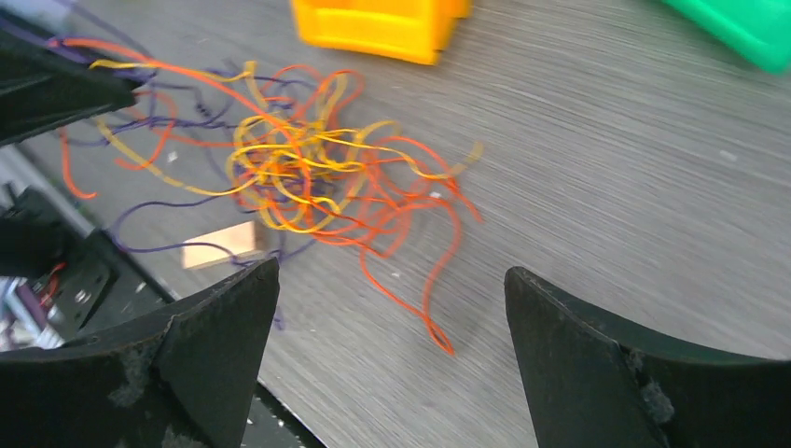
Would turning the camera to the right make the small wooden block at (240, 238) drift toward the edge of the frame?
yes
Which of the image's two halves, right or left, should you print if you want the small wooden block at (240, 238) in the print?
left
